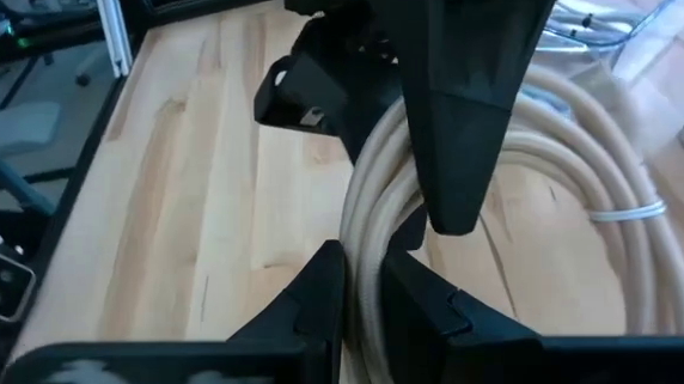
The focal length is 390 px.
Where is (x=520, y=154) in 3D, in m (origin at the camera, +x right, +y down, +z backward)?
(0.044, -0.009, -0.097)

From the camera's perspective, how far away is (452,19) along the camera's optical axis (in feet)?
0.252

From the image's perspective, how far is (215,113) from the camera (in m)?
0.418

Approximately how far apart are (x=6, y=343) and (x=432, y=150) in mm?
366

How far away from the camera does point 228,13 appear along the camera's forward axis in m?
0.550

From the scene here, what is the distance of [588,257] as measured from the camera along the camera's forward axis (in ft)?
0.848

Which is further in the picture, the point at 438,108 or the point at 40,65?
the point at 40,65

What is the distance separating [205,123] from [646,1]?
469 millimetres

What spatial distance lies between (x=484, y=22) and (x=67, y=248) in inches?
15.15

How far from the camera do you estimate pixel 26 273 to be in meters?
0.307

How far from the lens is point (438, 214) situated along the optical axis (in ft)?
0.304

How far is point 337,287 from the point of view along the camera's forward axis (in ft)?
0.250

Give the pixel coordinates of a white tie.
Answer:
[630, 207]

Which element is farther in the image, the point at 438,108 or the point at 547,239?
the point at 547,239

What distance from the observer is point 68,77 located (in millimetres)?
2099

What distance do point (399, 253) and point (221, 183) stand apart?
286 mm

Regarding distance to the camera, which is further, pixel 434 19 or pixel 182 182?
pixel 182 182

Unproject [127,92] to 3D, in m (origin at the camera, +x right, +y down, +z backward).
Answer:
(-0.268, -0.124, -0.474)
